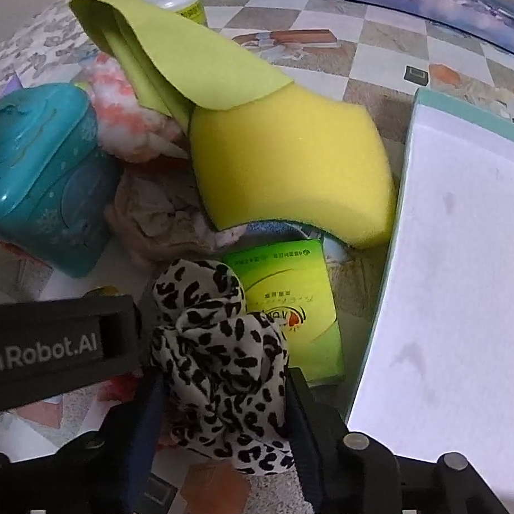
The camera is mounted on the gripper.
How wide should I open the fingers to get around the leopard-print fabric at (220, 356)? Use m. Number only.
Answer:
0.042
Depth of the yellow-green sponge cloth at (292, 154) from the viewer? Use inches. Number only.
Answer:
4.7
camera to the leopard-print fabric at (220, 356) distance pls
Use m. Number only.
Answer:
0.115
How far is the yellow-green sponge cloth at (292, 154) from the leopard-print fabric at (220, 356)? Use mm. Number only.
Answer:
78
